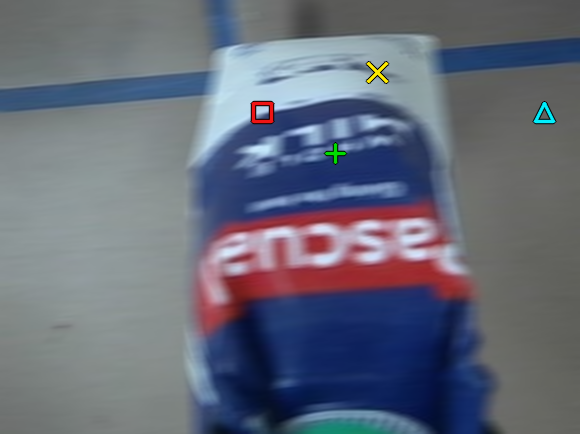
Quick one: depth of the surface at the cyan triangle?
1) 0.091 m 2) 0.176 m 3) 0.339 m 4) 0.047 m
3) 0.339 m

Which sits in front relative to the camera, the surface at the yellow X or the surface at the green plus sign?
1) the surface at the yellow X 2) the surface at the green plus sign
2) the surface at the green plus sign

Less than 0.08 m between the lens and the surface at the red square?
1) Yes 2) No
2) No

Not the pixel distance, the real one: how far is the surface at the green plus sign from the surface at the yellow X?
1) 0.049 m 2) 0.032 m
1) 0.049 m

